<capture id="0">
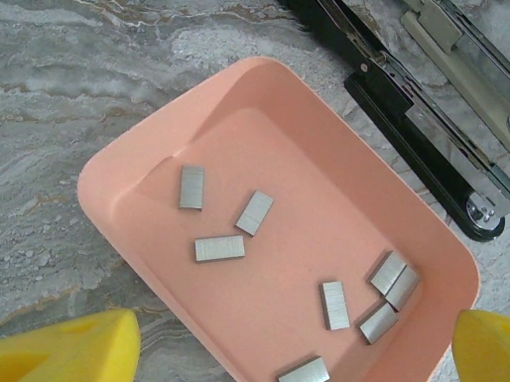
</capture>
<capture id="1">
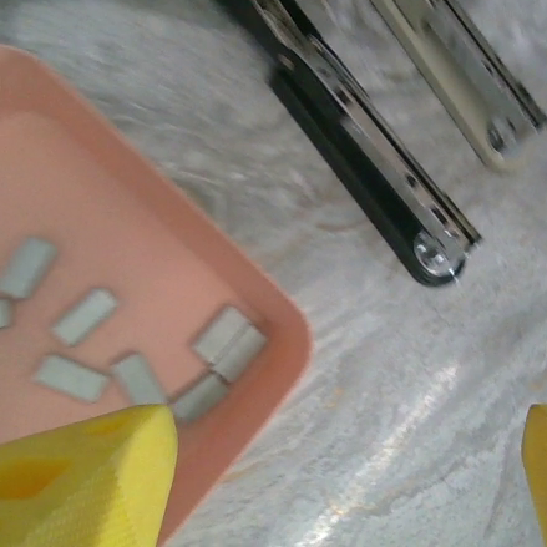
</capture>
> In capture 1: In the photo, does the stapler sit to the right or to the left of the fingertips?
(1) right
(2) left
1
